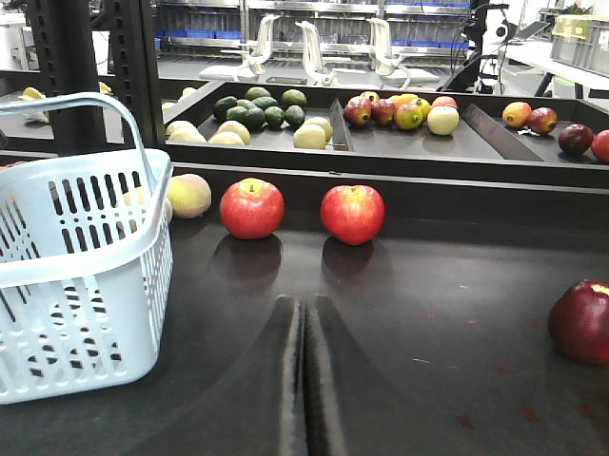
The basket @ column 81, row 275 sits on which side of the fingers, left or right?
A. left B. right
A

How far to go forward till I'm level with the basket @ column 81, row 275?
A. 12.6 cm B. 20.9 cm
B

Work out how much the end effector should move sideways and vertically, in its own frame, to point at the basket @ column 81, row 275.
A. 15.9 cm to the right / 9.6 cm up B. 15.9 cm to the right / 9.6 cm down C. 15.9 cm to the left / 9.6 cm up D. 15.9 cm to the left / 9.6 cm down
D

